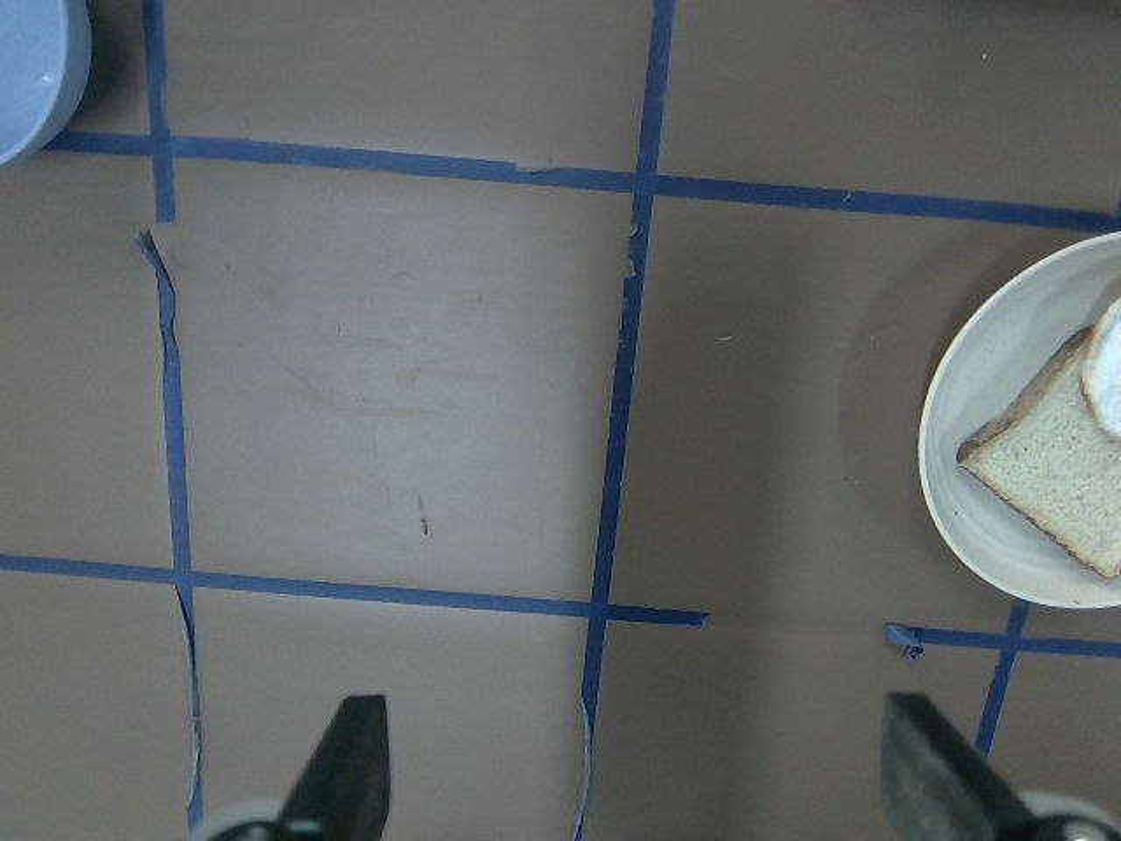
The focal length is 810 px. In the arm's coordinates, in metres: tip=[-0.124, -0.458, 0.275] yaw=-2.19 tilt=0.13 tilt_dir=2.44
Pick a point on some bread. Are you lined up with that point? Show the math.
Bread: pixel (1044, 456)
Where the gripper would land: (596, 405)
Error right in the image ~ 0.231 m
Error up in the image ~ -0.028 m
Image right, in the arm's axes = (cos(yaw), sin(yaw)) = (cos(-2.19), sin(-2.19)) = (-0.580, -0.814)
Image up, in the arm's axes = (-sin(yaw), cos(yaw)) = (0.814, -0.580)
Move = error right * image right + error up * image up = 0.231 * (-0.580, -0.814) + (-0.028) * (0.814, -0.580) = (-0.157, -0.172) m
Goal = tip + move = (-0.124, -0.458) + (-0.157, -0.172) = (-0.281, -0.630) m
Distance to move = sqrt((-0.157)**2 + (-0.172)**2) = 0.233 m
Lined up (within 0.02 m)? 0.233 >= 0.02, so no
